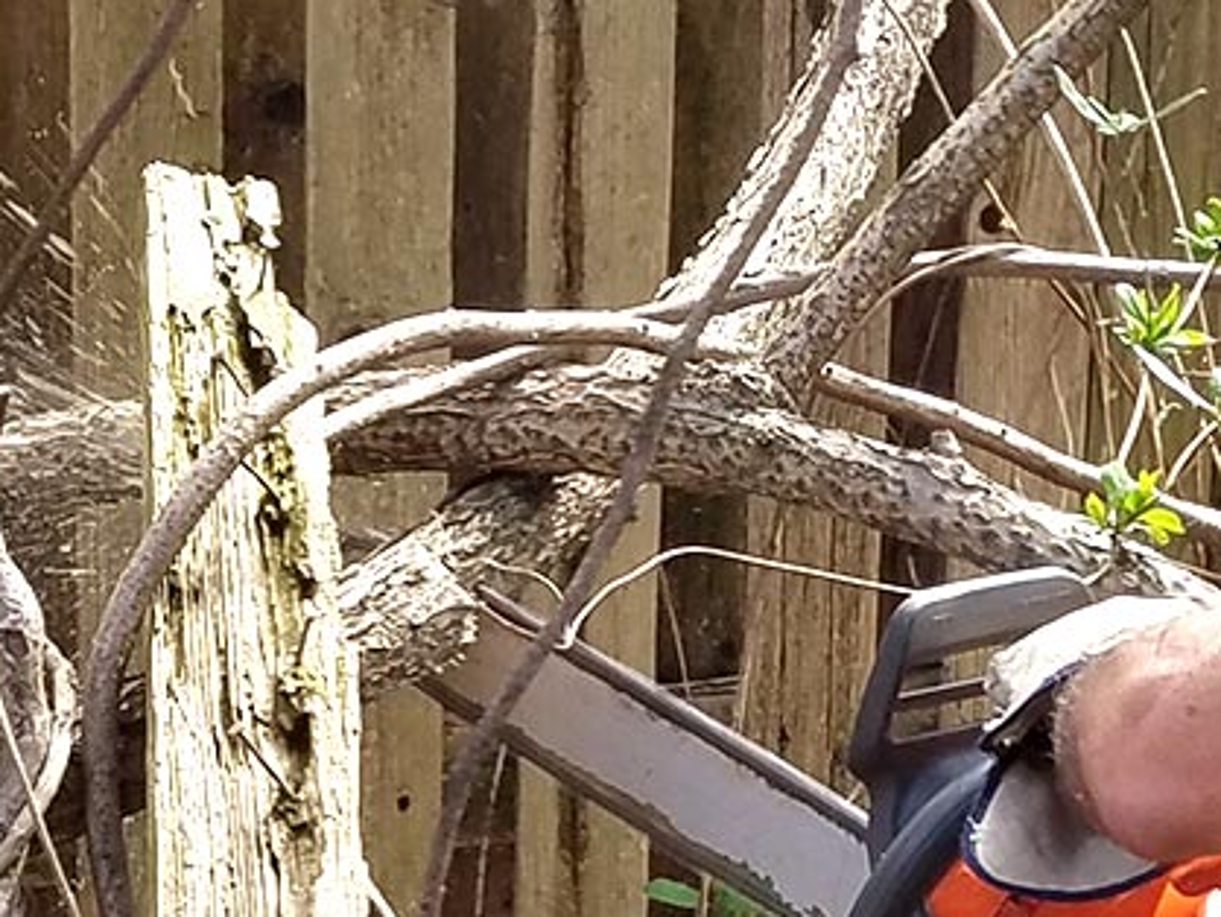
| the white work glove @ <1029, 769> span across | 12 centimetres |
